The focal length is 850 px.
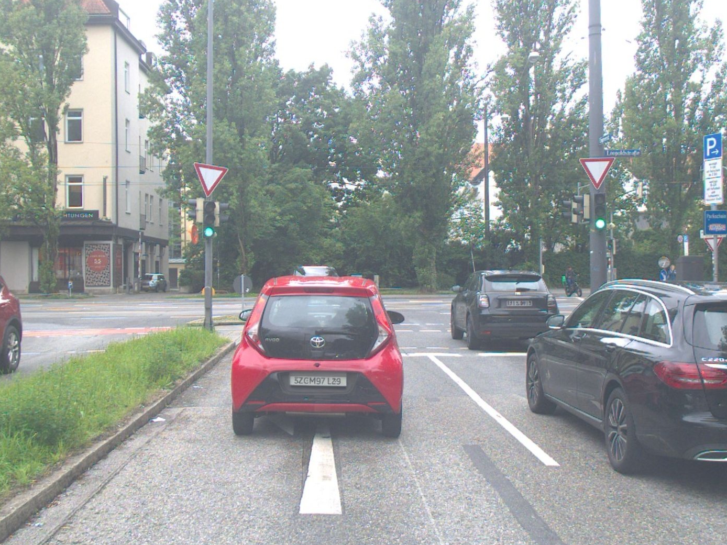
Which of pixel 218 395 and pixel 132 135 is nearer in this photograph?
pixel 218 395

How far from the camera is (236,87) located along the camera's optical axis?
49859 mm

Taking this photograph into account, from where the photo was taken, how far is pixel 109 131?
57.8 meters

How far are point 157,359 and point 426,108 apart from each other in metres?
40.2

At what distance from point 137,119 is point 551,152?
3130 centimetres

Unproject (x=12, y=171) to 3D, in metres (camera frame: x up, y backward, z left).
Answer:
(5.47, -47.70, 19.94)

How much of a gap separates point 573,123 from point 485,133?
6.18 meters

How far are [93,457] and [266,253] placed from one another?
51.5 meters

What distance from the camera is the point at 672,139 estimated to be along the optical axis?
56.1 meters

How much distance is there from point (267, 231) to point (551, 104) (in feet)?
67.3

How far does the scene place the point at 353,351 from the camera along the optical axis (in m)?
7.50

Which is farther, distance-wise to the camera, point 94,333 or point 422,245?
point 422,245

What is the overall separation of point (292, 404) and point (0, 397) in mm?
2474

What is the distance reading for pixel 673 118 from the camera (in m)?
54.5

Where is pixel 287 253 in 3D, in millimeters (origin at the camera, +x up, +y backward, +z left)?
(1300, -60824, 5445)

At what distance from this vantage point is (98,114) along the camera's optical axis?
2275 inches

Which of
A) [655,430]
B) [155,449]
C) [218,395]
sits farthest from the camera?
[218,395]

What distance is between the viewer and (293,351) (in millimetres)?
7507

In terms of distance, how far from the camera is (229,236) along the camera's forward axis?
57.1 meters

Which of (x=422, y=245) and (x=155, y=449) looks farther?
(x=422, y=245)

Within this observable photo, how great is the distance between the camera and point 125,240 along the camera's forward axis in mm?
60892

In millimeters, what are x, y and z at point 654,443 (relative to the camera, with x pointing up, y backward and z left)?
(-1173, -6148, -2101)

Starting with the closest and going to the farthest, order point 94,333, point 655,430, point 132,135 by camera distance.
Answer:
point 655,430 < point 94,333 < point 132,135
